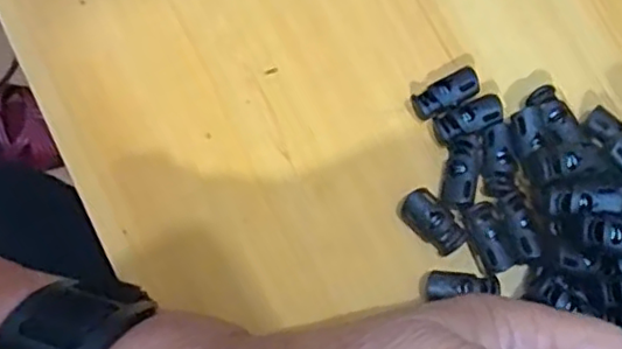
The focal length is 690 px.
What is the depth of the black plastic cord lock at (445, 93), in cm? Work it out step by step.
Edges: (413, 110), (478, 77)
Physical span ≈ 2.9 cm
Apparent span = √((478 - 413)² + (110 - 77)²) = 73 px
Depth = focal length · physical span / apparent span = 690 · 2.9 / 73 = 27.4 cm
